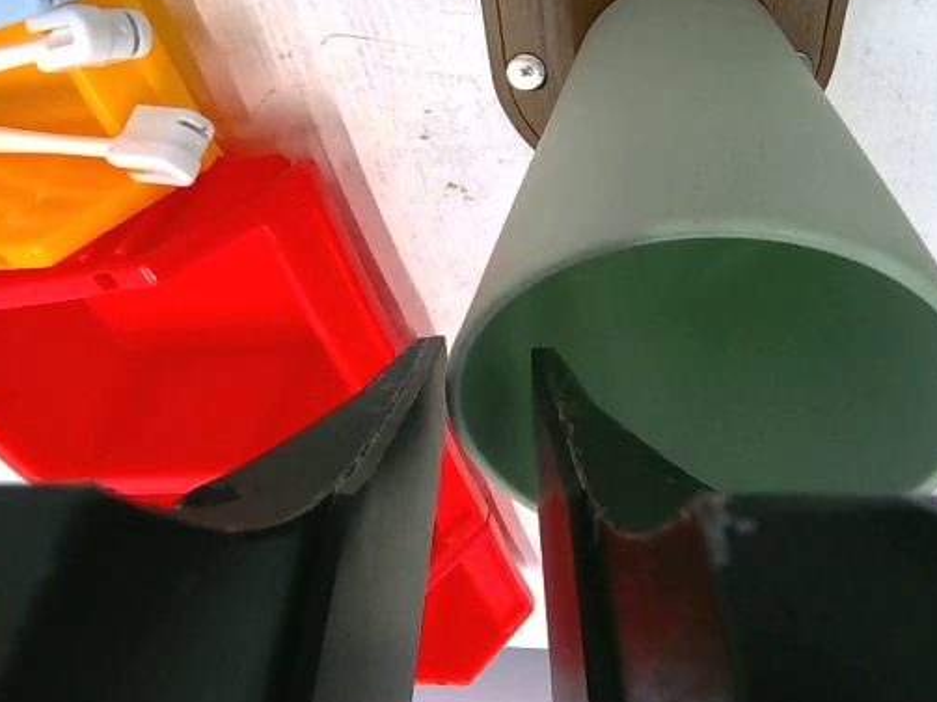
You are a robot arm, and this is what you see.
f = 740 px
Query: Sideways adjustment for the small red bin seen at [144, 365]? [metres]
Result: That's 0.184 m left.
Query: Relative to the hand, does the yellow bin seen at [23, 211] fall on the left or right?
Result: From what I can see, left.
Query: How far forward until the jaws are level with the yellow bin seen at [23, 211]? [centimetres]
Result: About 8.7 cm, forward only.
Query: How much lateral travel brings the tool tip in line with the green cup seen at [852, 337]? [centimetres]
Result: It's 7.5 cm right.
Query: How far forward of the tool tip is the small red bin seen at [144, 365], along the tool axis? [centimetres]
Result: The small red bin seen at [144, 365]: 11.6 cm.
